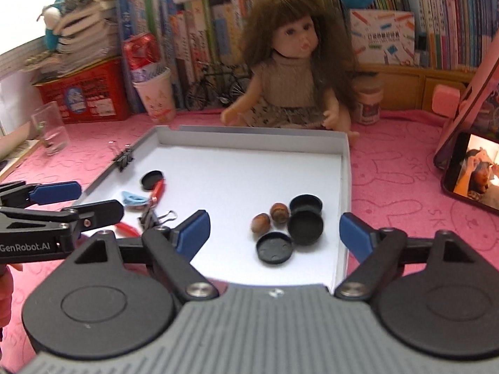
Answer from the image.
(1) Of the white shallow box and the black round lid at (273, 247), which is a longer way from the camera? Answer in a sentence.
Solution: I'd go with the white shallow box.
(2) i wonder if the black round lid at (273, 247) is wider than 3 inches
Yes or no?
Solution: No.
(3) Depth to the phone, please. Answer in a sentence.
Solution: That's 9.0 inches.
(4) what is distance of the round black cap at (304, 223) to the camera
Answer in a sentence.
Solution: The camera is 9.2 inches from the round black cap at (304, 223).
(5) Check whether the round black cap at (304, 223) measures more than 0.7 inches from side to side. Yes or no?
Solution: Yes.
